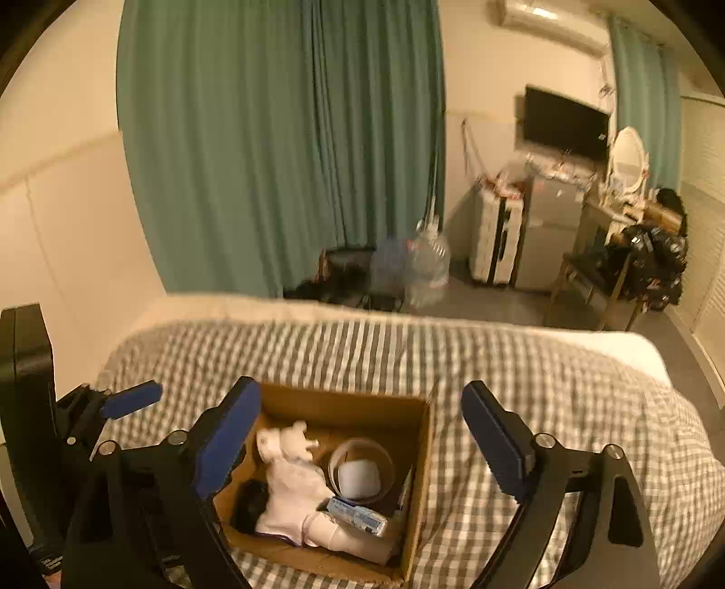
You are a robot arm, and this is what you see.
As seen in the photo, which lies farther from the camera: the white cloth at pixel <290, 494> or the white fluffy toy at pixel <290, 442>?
the white fluffy toy
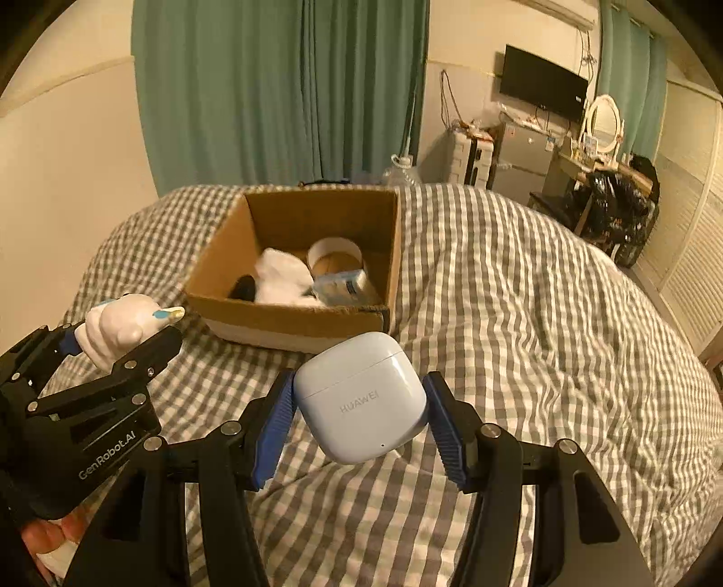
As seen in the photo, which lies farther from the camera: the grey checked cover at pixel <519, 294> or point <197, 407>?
the grey checked cover at pixel <519, 294>
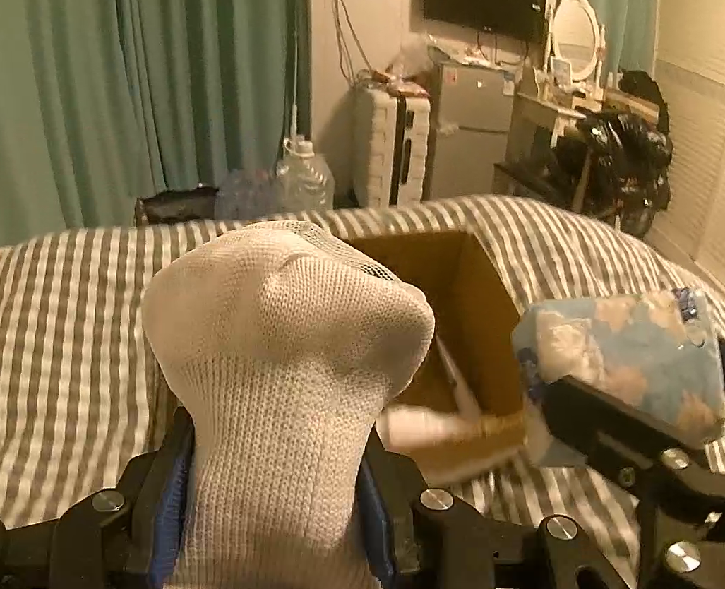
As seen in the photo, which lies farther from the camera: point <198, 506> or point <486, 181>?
point <486, 181>
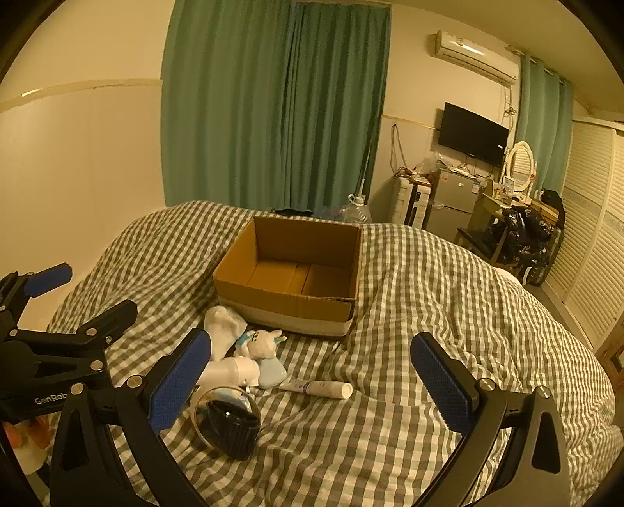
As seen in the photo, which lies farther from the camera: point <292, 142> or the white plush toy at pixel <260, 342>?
point <292, 142>
